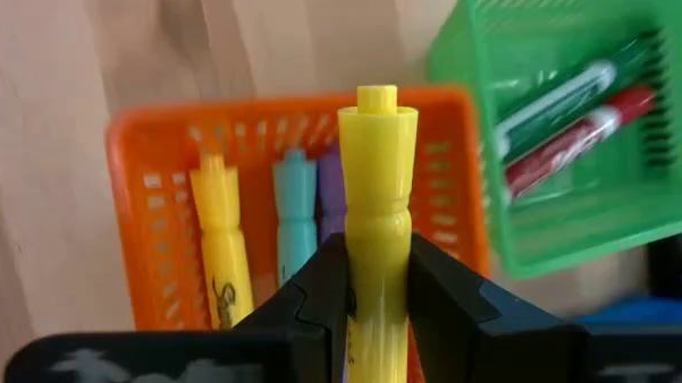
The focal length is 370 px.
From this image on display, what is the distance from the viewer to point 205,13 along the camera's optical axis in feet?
0.505

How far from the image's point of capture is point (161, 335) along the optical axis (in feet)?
0.114

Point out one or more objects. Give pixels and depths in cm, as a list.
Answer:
- orange bin (156, 204): 11.7 cm
- yellow marker (376, 183): 8.4 cm

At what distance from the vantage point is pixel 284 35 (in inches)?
6.38

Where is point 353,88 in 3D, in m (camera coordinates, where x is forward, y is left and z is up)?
(0.170, -0.006, 0.047)

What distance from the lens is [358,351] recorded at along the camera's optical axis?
0.311 feet

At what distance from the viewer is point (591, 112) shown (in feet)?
0.606

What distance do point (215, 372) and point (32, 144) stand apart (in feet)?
0.503

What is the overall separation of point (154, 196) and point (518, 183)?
15.3cm

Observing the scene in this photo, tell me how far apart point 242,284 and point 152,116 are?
7.5 centimetres

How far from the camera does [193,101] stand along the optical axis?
0.507ft

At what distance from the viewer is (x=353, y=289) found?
0.092 meters

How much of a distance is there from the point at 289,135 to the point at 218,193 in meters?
0.038

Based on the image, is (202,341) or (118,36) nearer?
(202,341)

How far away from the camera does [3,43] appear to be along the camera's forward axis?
137 millimetres

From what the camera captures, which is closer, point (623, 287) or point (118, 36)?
point (118, 36)

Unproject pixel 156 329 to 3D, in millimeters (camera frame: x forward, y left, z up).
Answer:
(106, 53, -40)

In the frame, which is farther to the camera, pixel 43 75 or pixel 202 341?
pixel 43 75
